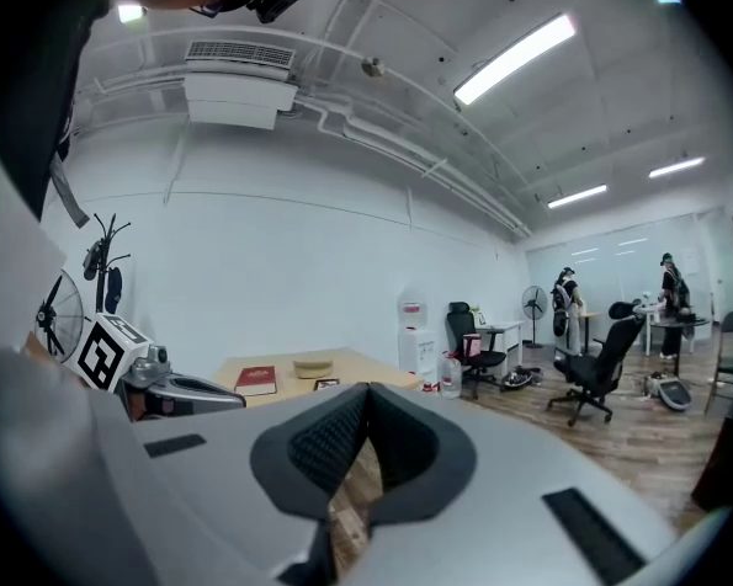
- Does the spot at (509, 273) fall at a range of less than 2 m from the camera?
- no
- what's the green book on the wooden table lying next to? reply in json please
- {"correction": "the book on the table is red, not green", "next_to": "a tan, rounded object"}
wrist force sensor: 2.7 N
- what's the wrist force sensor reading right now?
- 2.7 N
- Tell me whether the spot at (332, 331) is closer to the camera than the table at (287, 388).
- no
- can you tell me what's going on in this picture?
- a gripper's-eye view of a white-walled room with a wooden table in front, office chairs and fans around, and two people standing at the far side.
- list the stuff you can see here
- gripper, table, book, water dispenser, office chairs, fans, coat rack, people, ceiling lights
